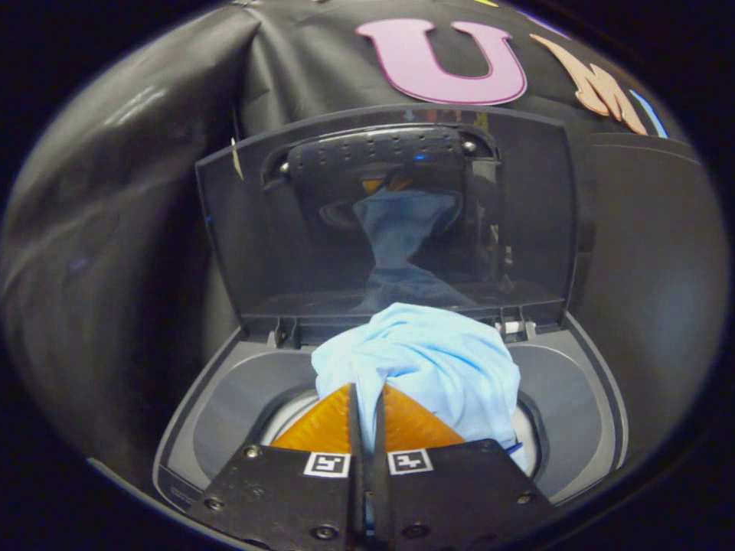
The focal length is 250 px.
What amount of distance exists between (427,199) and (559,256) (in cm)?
14.2

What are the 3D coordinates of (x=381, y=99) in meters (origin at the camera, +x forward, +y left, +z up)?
(0.335, -0.023, 0.355)

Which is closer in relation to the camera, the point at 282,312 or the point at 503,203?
the point at 503,203

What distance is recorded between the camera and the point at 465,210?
189mm

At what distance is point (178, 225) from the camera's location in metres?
0.257

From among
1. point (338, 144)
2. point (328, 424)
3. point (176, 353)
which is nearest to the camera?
point (328, 424)

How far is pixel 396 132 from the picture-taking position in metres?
0.163

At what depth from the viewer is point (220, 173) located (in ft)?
0.645

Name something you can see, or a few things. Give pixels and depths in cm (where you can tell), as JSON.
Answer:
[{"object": "washing machine", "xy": [563, 405]}, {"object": "lid", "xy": [241, 245], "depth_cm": 23.3}, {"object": "light blue garment", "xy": [421, 363]}]

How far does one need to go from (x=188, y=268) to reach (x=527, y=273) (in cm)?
40.7

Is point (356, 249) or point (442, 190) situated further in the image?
point (356, 249)

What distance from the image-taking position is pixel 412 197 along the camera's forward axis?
189 mm

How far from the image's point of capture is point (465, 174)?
174mm

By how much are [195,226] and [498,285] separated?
1.272 feet

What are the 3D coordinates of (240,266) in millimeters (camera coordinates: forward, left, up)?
(246, 136, 12)

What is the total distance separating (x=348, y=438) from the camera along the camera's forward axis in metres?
0.078

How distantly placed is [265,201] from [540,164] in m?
0.247

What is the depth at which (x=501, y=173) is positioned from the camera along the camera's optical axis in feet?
0.552
